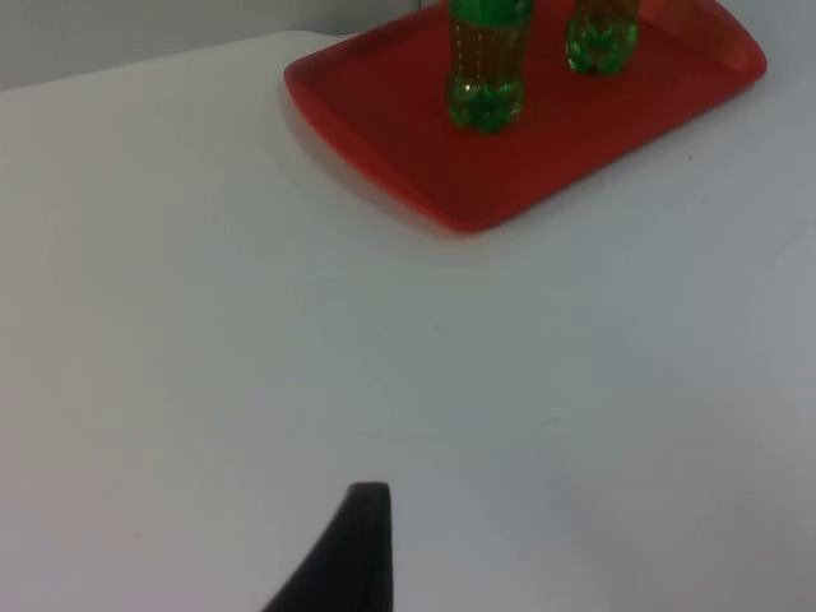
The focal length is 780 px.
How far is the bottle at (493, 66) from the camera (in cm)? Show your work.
Real size ≈ 5.5 cm
Endpoints: (451, 65), (522, 67)
Apparent size = √((522 - 451)² + (67 - 65)²) = 71 px
Distance = focal length × real size / apparent size = 780 × 5.5 / 71 = 60.4 cm
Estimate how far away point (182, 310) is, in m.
0.520
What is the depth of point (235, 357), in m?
0.495
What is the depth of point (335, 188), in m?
0.598
